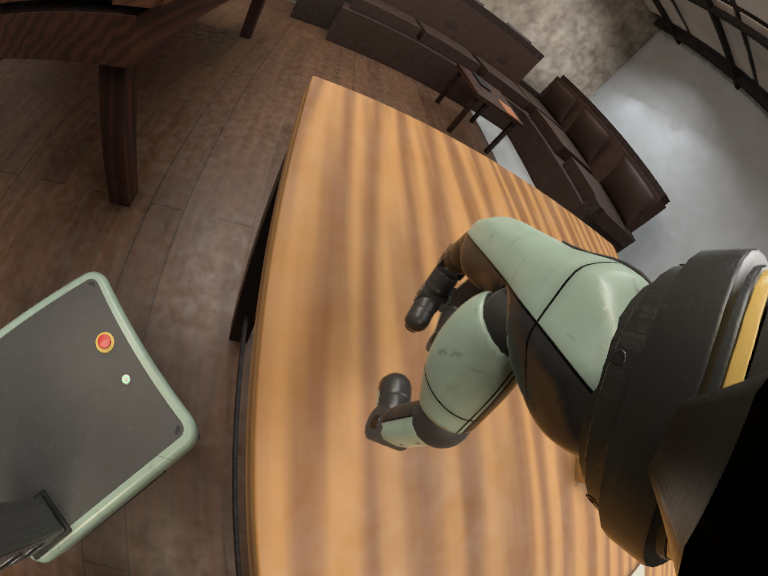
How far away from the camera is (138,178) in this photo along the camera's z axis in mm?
988

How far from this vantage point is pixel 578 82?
3902mm

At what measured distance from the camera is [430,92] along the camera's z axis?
2959 mm

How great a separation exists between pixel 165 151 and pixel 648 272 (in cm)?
467.3

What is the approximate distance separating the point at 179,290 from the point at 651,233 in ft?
15.261

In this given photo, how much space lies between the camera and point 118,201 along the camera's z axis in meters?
0.886

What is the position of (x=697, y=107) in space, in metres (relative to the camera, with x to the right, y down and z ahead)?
(4.136, -2.381, 2.422)

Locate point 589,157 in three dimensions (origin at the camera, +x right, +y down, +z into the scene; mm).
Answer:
(2391, -1518, 3095)

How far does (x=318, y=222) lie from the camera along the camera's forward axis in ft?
0.787

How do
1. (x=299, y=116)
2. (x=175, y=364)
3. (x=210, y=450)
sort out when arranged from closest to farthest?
(x=299, y=116), (x=210, y=450), (x=175, y=364)

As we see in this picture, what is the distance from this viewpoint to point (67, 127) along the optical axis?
862 mm

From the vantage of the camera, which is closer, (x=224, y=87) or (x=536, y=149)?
(x=224, y=87)

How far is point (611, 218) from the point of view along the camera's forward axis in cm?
238.4

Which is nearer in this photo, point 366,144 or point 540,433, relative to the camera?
point 540,433

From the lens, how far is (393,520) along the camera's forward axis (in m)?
0.159

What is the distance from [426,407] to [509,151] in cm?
368.3

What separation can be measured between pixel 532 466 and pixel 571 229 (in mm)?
476

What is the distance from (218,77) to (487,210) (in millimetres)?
1945

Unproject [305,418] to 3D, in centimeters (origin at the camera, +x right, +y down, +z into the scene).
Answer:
(-4.3, 7.2, 16.7)

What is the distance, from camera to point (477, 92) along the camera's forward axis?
220.9cm

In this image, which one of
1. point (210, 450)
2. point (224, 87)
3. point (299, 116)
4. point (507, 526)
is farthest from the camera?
point (224, 87)

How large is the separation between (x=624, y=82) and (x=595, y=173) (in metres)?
2.389

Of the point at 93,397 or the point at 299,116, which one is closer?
the point at 299,116
